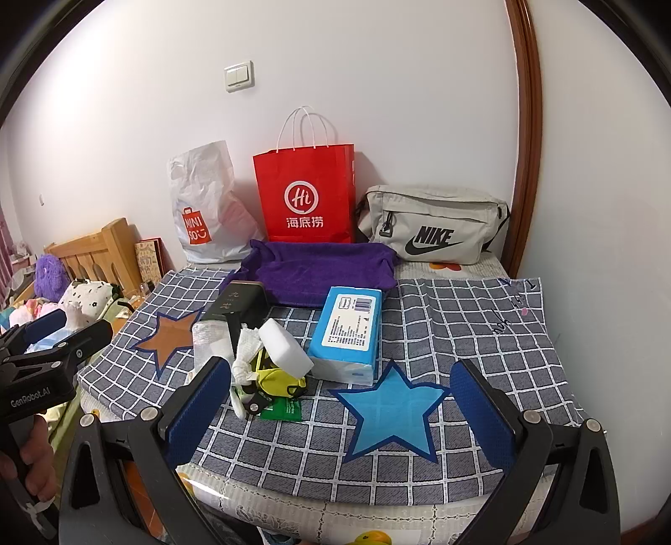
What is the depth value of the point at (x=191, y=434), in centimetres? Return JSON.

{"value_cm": 7}

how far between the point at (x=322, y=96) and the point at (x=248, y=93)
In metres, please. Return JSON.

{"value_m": 0.22}

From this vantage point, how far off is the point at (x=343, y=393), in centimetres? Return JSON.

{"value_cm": 34}

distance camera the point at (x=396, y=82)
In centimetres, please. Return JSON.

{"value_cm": 50}

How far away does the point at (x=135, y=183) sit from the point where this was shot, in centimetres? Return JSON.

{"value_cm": 72}

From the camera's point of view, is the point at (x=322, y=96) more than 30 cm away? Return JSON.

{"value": true}

